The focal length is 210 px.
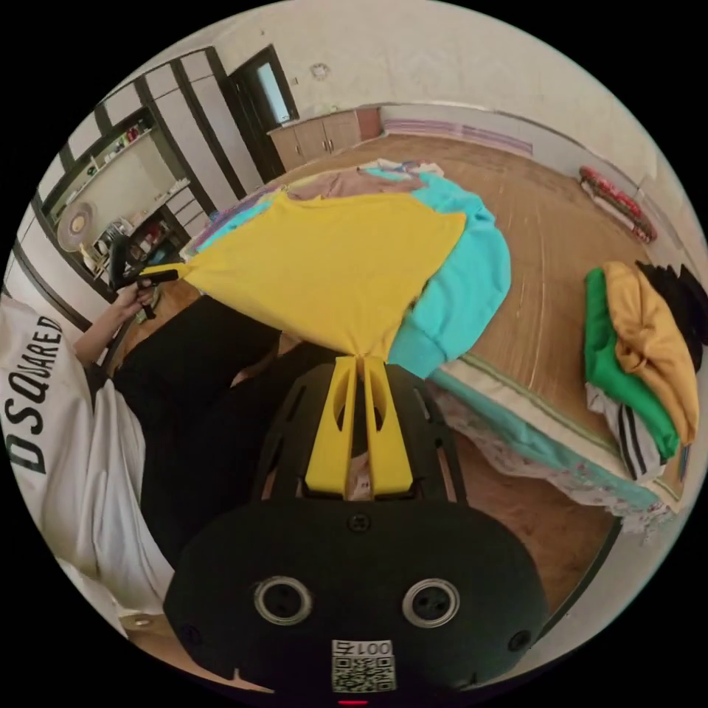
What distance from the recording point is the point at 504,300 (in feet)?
0.935

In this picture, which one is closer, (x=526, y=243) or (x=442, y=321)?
(x=442, y=321)

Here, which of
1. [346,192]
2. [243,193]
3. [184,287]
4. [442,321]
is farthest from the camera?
[243,193]

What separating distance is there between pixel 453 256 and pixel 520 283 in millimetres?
146

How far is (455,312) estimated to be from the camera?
0.261 m

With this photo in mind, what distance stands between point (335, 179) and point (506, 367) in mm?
765

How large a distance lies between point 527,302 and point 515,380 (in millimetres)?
159

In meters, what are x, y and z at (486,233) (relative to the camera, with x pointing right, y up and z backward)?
(0.233, 0.231, -0.289)

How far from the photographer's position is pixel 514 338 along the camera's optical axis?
258 millimetres

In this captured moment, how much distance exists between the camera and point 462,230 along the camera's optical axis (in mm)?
308

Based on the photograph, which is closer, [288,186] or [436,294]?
[436,294]

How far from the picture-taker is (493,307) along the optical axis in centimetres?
27.2

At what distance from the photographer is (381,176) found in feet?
1.687

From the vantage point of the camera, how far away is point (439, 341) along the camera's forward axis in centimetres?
24.6

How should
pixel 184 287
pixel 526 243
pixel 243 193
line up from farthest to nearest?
1. pixel 243 193
2. pixel 184 287
3. pixel 526 243

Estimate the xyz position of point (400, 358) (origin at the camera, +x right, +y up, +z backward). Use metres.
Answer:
(0.053, 0.005, -0.249)

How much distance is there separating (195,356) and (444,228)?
512 millimetres

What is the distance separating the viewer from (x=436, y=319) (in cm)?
25.4

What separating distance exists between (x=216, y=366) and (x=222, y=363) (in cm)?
1.4

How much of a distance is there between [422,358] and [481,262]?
0.704 ft

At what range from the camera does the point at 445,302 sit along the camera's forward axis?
0.863 ft

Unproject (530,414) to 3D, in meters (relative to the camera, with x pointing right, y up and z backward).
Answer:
(0.235, -0.070, -0.218)

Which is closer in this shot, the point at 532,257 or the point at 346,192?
the point at 532,257
